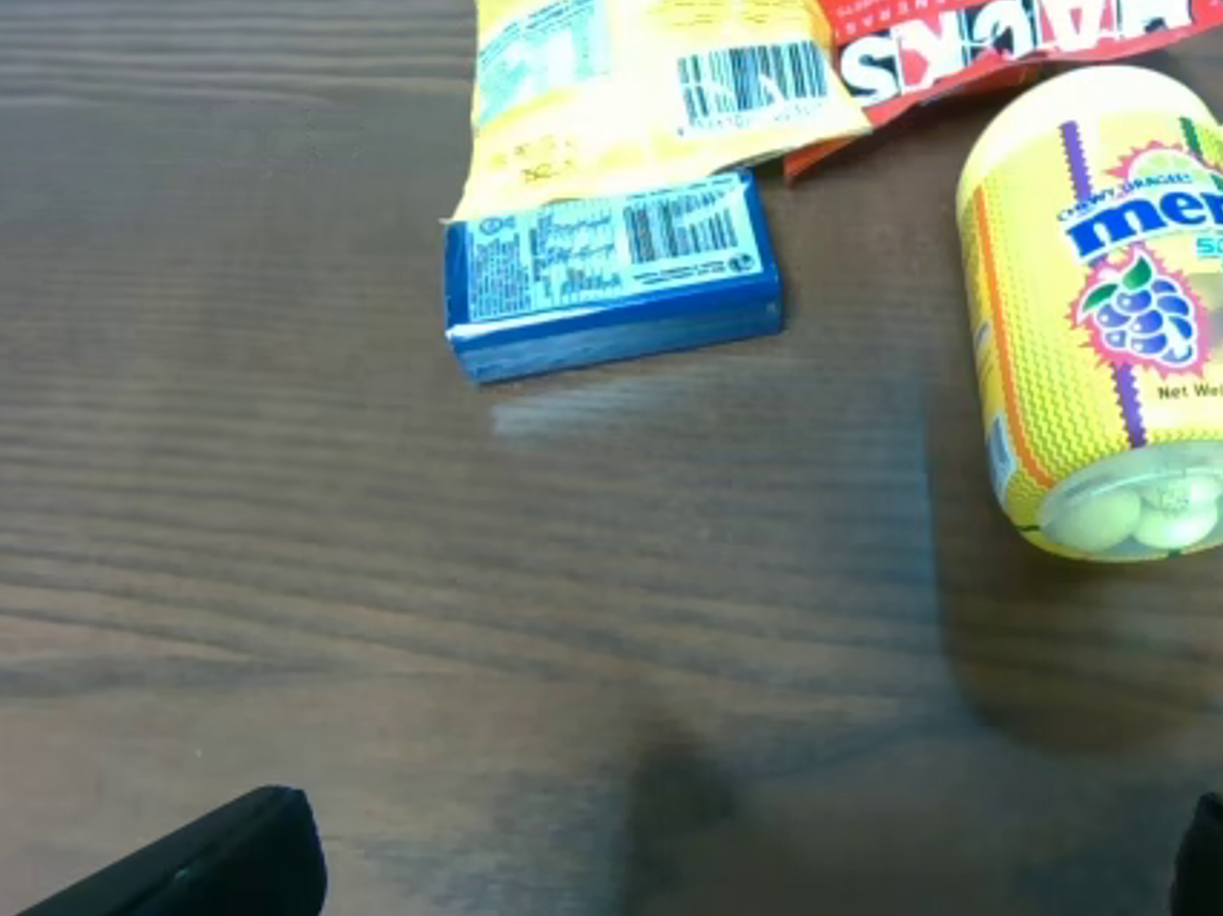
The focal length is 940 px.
Operator: A scan reads the image's pixels row by row starting from the top. Which does it reach first, the yellow packet at (647, 87) or the blue Oreo pack?
Robot: The yellow packet
Operator: Rejecting the object shown lower in the frame, which of the yellow packet at (647, 87) or the blue Oreo pack would be chosen?
Robot: The yellow packet
